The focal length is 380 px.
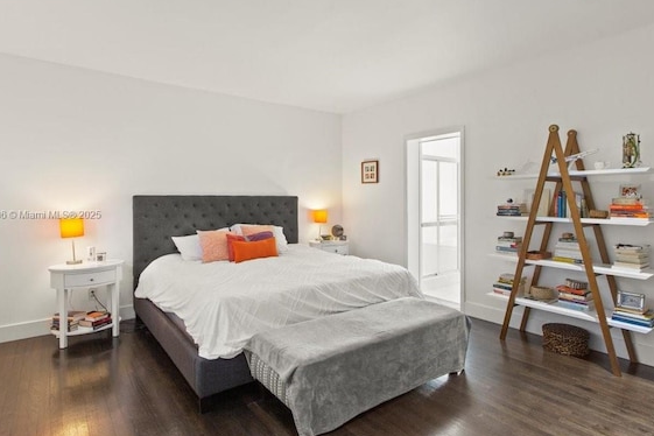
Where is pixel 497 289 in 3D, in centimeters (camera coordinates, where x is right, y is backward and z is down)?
(168, -372, 71)

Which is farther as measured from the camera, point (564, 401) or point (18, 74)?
point (18, 74)

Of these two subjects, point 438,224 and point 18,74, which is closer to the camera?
point 18,74

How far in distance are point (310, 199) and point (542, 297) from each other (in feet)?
10.5

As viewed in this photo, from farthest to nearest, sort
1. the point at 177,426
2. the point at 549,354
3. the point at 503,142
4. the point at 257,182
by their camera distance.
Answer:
1. the point at 257,182
2. the point at 503,142
3. the point at 549,354
4. the point at 177,426

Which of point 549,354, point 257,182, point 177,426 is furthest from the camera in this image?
point 257,182

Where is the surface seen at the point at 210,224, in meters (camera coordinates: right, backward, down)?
(-1.40, -4.51, 0.08)

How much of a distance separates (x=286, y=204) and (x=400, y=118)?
75.2 inches

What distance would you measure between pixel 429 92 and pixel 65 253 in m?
4.33

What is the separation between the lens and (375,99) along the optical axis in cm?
496

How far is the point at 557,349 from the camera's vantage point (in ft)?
10.6

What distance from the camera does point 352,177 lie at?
5.70 m

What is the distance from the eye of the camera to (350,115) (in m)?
5.73

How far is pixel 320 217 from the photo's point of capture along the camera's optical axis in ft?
17.8

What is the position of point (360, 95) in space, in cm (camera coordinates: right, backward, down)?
(43, -475, -156)

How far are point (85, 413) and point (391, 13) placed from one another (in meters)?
3.32

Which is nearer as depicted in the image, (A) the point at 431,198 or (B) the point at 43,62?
(B) the point at 43,62

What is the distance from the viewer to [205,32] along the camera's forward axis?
294cm

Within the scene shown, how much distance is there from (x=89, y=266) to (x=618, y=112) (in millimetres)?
4759

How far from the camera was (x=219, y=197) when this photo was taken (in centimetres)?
461

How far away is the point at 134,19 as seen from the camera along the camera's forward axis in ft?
8.95

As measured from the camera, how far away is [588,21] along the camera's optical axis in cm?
283

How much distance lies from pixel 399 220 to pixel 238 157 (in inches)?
89.5
